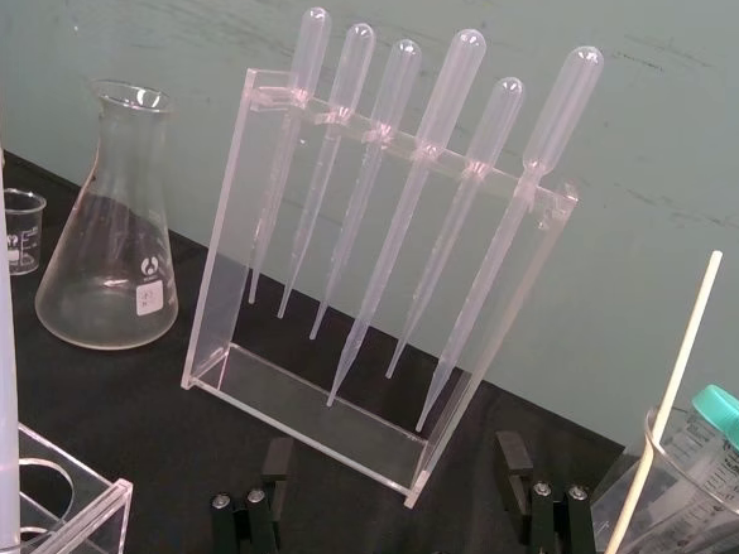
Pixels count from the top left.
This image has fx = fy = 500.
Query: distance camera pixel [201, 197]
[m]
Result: 0.760
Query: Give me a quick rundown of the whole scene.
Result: A clear rack holding a row of plastic droppers stands on a black surface in front of a grey-green wall. Glassware sits to the left, and a clear container with a pale stick and a teal-capped tube is at the lower right. Black gripper parts show along the bottom edge.
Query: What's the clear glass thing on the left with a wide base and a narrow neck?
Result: A conical flask
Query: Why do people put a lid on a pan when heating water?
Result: A lid keeps the heat in, so the water boils sooner.
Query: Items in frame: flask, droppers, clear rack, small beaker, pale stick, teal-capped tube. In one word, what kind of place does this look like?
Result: Laboratory
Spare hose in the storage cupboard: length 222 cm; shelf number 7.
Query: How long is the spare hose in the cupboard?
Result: The spare hose is 222 cm long.
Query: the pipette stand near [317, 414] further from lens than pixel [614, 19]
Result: No
